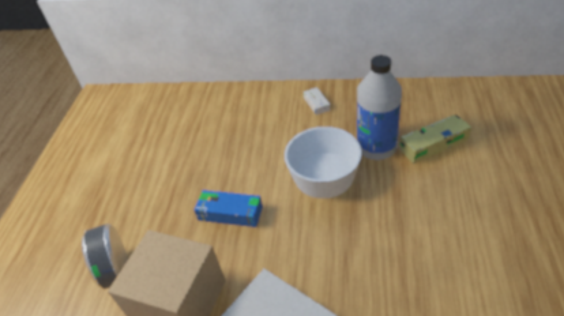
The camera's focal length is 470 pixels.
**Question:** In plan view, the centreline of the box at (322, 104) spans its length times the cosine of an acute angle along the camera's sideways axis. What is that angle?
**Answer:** around 68°

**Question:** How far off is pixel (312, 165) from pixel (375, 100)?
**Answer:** around 156 mm

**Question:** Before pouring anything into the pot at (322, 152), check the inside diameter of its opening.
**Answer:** around 112 mm

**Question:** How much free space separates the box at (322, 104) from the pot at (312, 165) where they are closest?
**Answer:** around 97 mm

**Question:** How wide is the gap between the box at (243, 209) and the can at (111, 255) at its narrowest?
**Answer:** around 110 mm

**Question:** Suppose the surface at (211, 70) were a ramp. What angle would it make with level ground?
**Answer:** around 90°

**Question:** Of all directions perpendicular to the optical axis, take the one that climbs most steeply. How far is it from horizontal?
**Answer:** around 45°

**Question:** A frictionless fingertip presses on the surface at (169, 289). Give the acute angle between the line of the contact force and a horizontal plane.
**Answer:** around 90°

